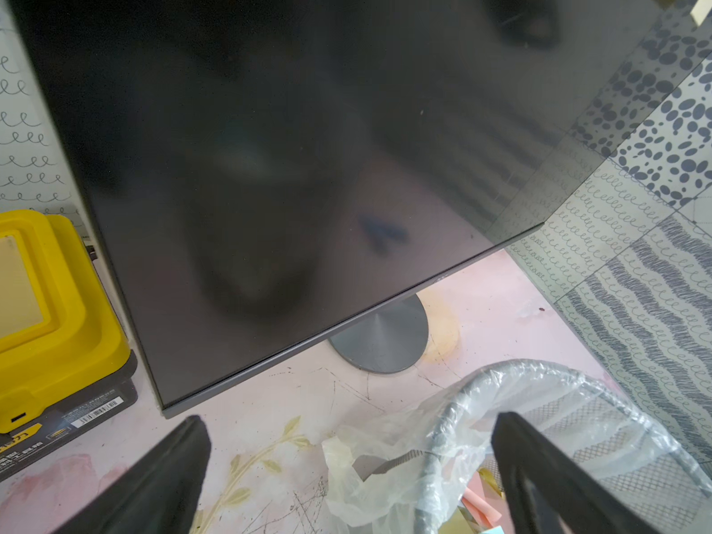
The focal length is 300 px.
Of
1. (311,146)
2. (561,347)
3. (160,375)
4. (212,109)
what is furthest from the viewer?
(561,347)

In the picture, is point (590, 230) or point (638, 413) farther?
point (590, 230)

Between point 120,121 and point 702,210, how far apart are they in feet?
2.63

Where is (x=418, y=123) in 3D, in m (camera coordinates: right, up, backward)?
(0.029, 0.063, -0.141)

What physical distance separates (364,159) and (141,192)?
0.283 feet

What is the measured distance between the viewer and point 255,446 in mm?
374

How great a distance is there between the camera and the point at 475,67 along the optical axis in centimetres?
13.7

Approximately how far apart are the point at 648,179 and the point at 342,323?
26.72 inches

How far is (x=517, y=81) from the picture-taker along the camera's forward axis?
0.17 meters

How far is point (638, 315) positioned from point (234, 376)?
0.79 meters

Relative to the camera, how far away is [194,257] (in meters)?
0.12

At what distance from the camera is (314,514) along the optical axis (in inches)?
13.86

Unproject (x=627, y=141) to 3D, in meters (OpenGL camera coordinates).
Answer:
(0.540, 0.234, -0.602)

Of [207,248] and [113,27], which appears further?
[207,248]

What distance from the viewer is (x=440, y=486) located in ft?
0.52

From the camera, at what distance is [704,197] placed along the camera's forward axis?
20.61 inches

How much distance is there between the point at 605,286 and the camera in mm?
682

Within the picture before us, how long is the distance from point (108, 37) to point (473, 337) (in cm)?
59.8

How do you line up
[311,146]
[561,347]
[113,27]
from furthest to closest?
[561,347], [311,146], [113,27]

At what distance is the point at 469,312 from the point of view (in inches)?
23.77

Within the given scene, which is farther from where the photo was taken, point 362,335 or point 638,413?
point 362,335

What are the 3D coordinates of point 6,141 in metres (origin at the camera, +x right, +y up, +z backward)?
(-0.421, 0.142, -0.354)

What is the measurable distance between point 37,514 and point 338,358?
13.51 inches
